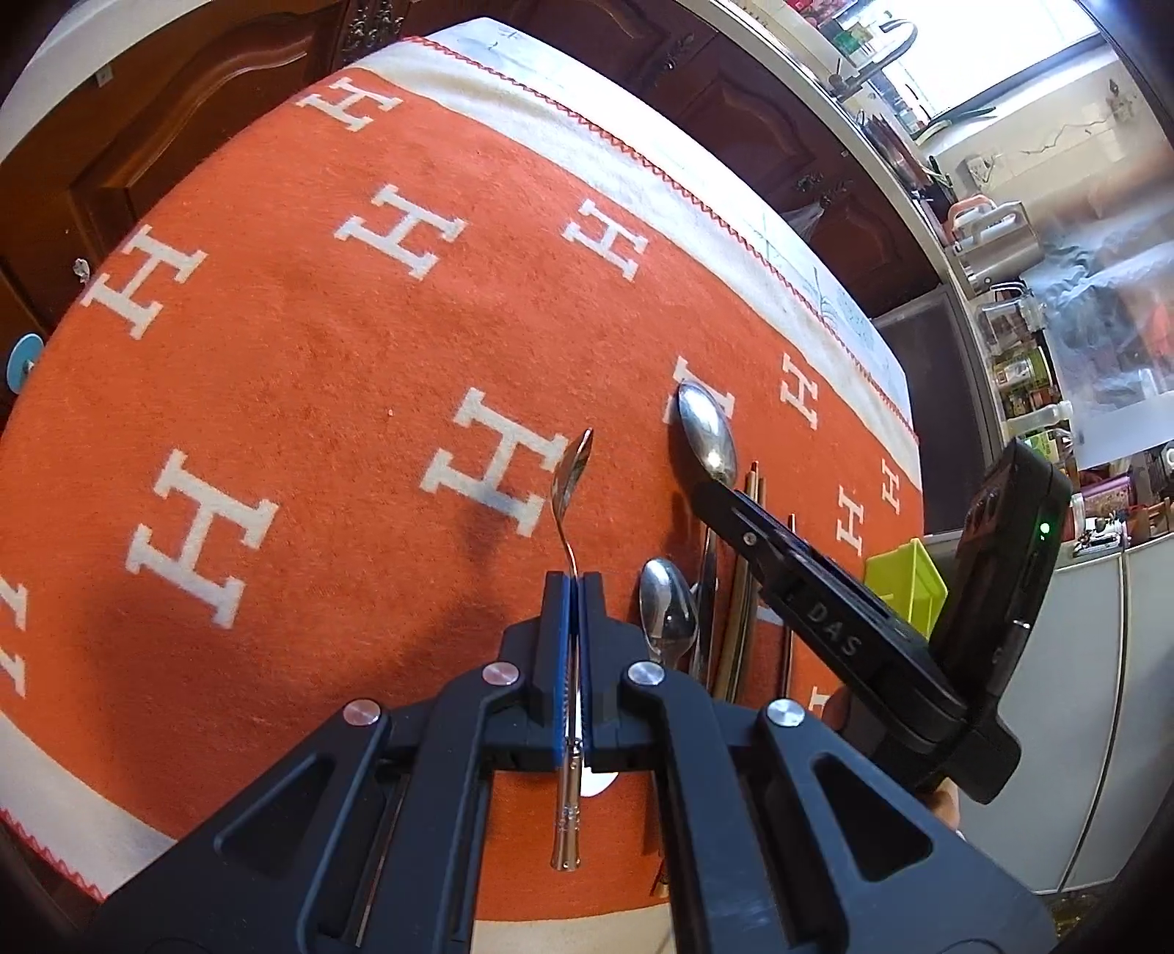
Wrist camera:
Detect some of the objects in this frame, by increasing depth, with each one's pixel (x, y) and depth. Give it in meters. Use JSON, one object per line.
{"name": "orange tablecloth", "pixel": [287, 456], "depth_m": 0.131}
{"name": "metal spoon", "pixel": [668, 614], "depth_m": 0.183}
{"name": "metal spoon", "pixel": [710, 448], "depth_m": 0.216}

